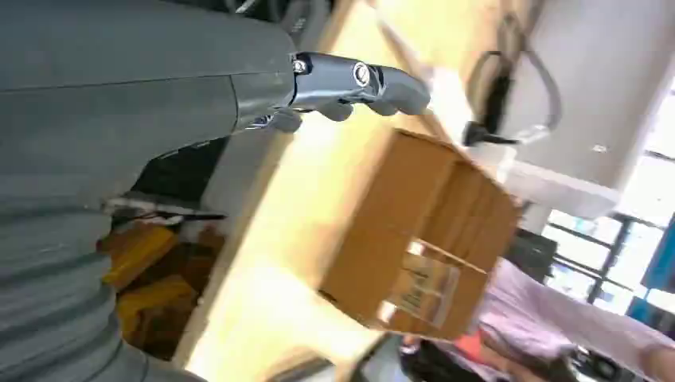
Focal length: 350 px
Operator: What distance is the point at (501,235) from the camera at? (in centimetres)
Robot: 42.9 centimetres
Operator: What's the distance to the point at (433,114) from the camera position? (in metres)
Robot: 0.414 metres
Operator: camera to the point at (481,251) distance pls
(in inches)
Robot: 16.9 inches
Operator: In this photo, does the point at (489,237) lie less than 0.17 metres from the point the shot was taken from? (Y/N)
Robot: N
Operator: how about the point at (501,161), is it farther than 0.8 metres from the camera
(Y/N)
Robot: N
